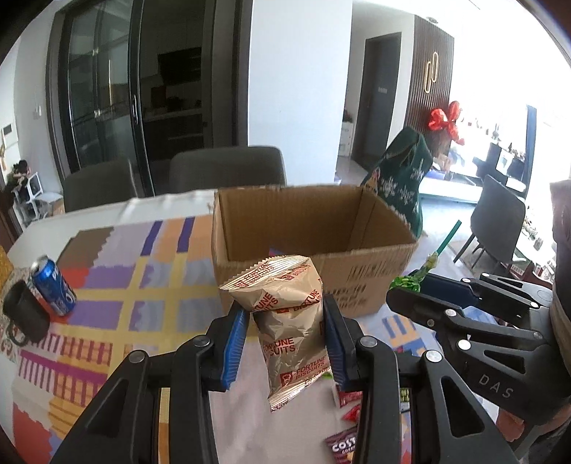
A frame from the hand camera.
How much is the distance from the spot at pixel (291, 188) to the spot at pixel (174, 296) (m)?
They're about 0.253 m apart.
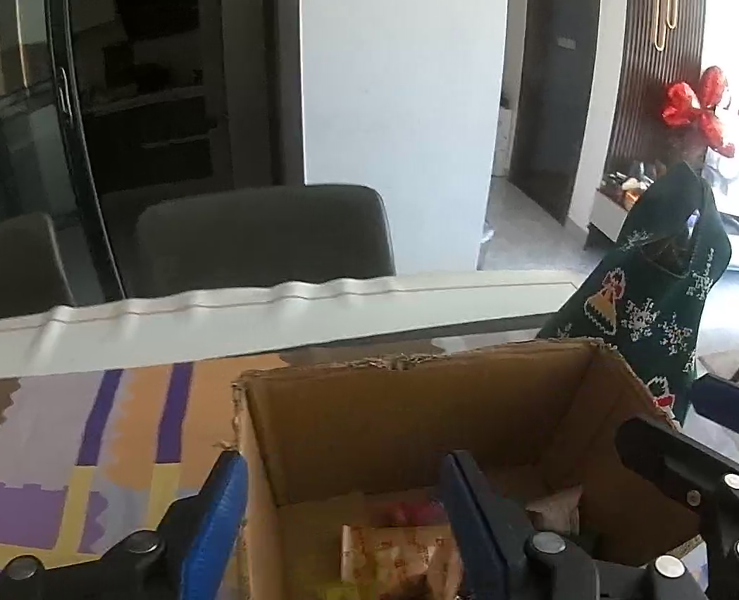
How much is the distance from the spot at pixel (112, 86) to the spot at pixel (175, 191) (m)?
They're about 1.089 m apart.
